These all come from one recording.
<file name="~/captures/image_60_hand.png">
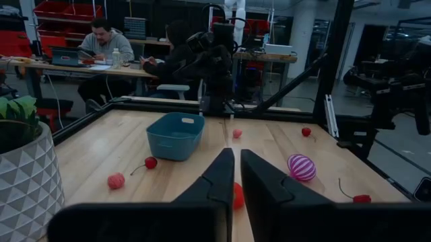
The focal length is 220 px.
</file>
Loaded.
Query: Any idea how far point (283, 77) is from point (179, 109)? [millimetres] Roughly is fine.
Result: 2141 mm
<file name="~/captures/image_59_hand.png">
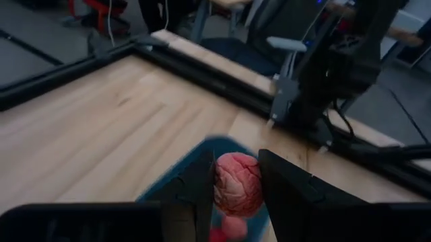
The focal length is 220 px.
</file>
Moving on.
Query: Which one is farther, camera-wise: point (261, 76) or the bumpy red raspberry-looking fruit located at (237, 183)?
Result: Point (261, 76)
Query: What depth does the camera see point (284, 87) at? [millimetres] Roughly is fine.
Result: 502 mm
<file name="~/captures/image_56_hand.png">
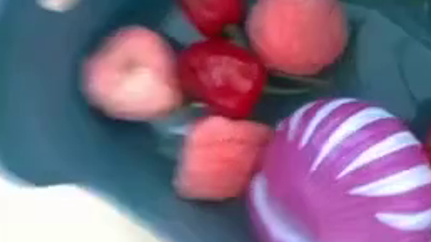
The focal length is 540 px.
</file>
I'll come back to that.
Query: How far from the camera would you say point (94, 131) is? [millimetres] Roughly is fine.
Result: 167 mm
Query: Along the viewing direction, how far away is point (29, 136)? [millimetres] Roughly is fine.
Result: 140 mm
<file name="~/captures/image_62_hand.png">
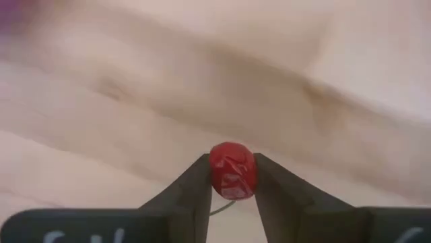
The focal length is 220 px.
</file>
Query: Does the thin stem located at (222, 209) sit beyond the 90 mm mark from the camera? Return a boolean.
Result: True
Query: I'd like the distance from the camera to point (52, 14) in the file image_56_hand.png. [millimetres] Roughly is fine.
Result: 141 mm
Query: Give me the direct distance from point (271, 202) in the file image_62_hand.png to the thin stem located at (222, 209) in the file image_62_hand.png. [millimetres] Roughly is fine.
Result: 80 mm
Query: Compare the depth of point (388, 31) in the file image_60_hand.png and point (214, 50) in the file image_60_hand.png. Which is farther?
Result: Point (388, 31) in the file image_60_hand.png
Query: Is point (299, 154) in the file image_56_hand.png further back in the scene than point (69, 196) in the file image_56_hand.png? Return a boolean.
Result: False
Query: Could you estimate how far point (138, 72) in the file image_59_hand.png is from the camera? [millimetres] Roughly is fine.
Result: 412 mm
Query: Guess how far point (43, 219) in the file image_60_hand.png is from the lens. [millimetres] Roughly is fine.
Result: 272 mm
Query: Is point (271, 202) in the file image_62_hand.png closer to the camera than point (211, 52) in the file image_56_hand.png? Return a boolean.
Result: True
